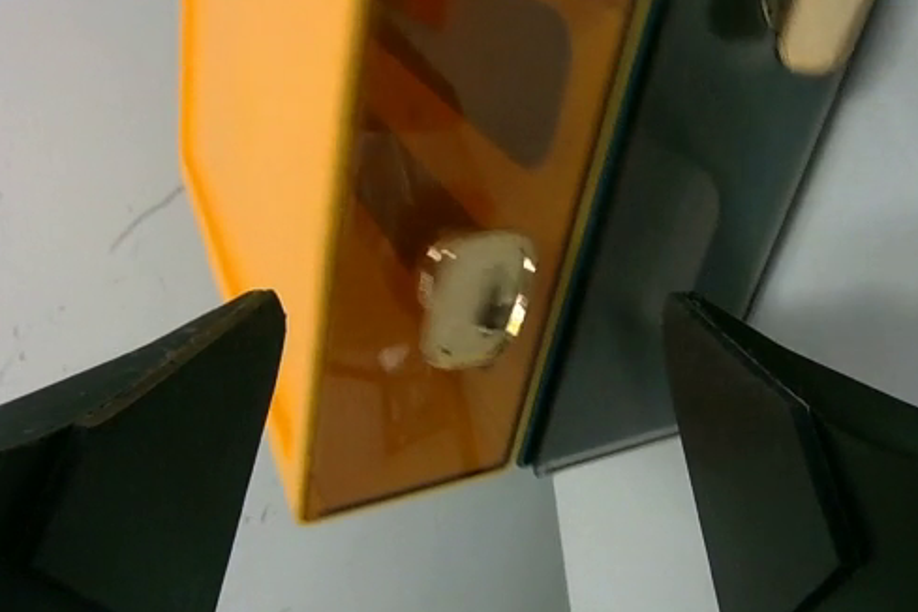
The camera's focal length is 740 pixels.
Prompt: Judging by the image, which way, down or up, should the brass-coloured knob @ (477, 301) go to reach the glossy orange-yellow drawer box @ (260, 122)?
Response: Up.

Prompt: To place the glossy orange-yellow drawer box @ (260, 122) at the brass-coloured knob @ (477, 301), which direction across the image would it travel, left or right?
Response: Right.

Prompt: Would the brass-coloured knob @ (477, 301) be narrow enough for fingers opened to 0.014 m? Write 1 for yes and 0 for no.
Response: 0

